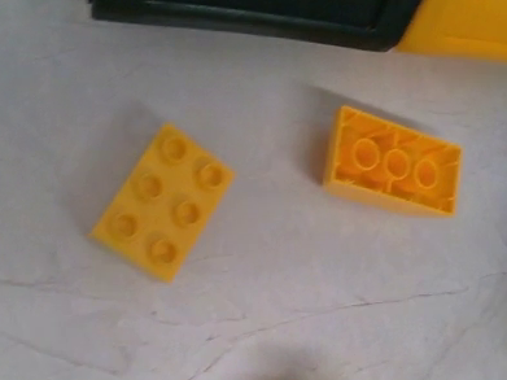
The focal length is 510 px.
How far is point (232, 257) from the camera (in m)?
0.21
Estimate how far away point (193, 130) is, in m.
0.20
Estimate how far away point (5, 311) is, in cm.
17.5
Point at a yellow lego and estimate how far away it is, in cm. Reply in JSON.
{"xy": [154, 221], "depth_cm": 17.5}
